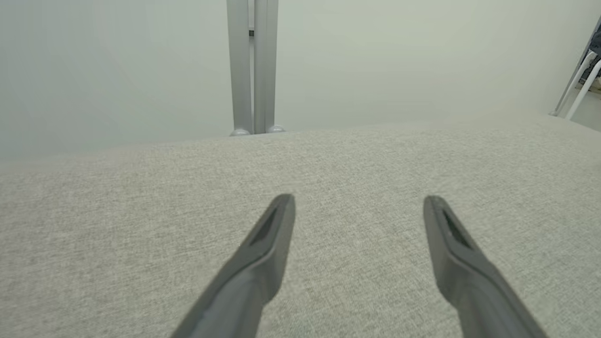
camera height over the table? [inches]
5.1 inches
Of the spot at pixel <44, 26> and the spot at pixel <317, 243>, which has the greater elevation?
The spot at pixel <44, 26>
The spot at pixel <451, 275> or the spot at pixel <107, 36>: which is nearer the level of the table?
The spot at pixel <107, 36>
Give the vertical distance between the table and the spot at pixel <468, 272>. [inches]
3.0 inches
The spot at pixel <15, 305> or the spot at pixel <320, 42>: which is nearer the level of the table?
The spot at pixel <15, 305>
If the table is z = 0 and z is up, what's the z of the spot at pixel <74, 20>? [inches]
1.6 inches
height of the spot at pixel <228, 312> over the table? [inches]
2.8 inches
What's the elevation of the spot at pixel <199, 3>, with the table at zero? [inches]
2.8 inches
